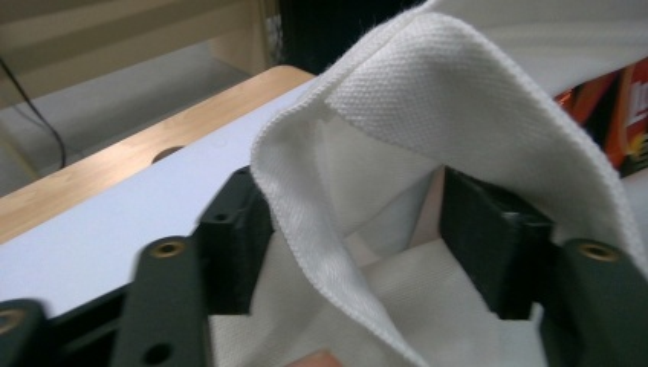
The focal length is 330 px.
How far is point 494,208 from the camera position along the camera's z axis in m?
0.08

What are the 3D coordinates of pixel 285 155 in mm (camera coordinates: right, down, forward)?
(-10, -7, 85)

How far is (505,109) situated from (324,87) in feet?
0.13

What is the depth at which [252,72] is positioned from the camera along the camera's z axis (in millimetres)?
1948

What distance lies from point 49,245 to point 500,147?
336 mm

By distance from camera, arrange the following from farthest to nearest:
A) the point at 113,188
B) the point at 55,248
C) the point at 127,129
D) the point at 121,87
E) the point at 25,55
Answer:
the point at 121,87
the point at 127,129
the point at 25,55
the point at 113,188
the point at 55,248

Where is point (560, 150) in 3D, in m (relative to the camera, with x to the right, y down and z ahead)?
(0.050, -0.007, 0.069)

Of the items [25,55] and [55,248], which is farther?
[25,55]

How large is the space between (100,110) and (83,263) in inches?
73.59

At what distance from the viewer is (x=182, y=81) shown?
196.0cm

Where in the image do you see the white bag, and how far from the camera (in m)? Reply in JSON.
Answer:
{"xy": [460, 100], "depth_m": 0.072}

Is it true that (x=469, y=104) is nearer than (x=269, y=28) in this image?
Yes

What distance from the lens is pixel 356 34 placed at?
1.34 meters

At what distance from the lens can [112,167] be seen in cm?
37.1

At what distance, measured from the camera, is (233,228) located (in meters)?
0.07

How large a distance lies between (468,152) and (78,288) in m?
0.28

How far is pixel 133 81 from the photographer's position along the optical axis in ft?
6.48

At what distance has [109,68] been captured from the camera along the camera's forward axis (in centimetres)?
128.9
